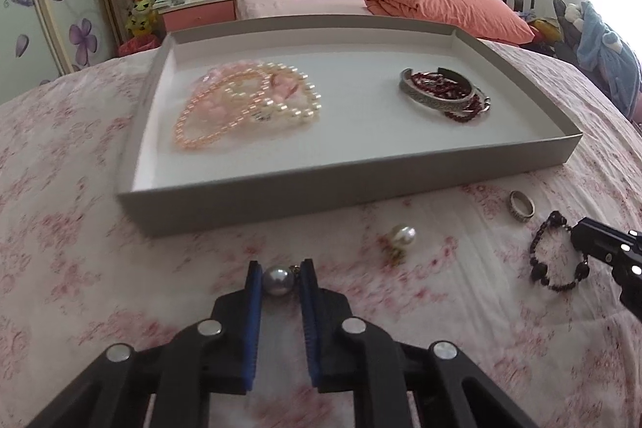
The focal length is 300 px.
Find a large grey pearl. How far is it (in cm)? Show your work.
Position in the image: (278, 278)
Opposite edges: (278, 265), (278, 296)
Size in pixels = 296 - 265 = 31 px
True size ≈ 1.3 cm
Depth = focal length × true size / size in pixels = 300 × 1.3 / 31 = 12.6 cm
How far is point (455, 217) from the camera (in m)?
0.15
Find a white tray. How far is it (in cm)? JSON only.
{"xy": [375, 144], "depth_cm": 18.3}
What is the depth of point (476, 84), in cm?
24.1
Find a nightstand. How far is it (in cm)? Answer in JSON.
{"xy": [199, 12], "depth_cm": 150.7}
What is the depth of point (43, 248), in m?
0.14
